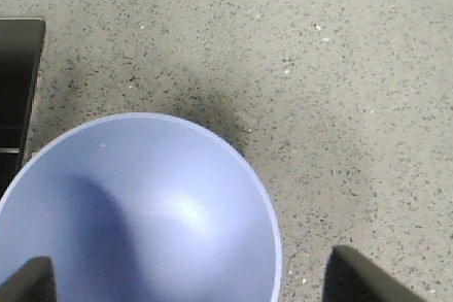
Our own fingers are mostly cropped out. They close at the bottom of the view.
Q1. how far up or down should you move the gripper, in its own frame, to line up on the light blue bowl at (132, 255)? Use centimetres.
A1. It's 9.8 centimetres down in the gripper's frame.

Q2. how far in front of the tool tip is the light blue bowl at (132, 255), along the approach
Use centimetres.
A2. Still 17.0 centimetres.

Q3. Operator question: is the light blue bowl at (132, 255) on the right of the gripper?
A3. no

